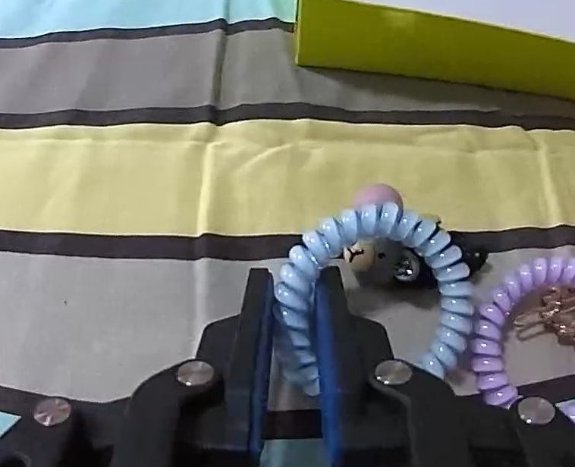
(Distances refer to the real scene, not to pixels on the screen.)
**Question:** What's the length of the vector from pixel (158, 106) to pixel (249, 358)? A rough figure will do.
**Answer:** around 111 millimeters

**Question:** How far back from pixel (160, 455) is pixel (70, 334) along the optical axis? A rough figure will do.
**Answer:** around 62 millimeters

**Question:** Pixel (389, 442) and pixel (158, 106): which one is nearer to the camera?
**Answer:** pixel (389, 442)

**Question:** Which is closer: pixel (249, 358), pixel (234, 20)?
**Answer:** pixel (249, 358)

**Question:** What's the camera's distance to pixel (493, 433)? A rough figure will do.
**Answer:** around 71 millimeters

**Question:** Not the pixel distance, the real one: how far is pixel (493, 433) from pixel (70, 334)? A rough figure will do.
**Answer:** around 112 millimeters

